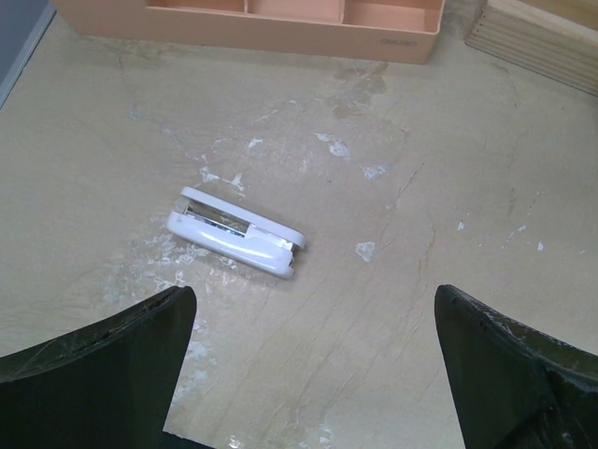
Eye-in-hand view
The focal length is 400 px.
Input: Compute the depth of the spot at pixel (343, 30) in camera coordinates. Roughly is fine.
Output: Roughly 0.34 meters
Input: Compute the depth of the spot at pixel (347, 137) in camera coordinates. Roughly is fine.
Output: Roughly 0.35 meters
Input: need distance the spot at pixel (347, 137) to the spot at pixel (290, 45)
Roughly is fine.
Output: Roughly 0.10 meters
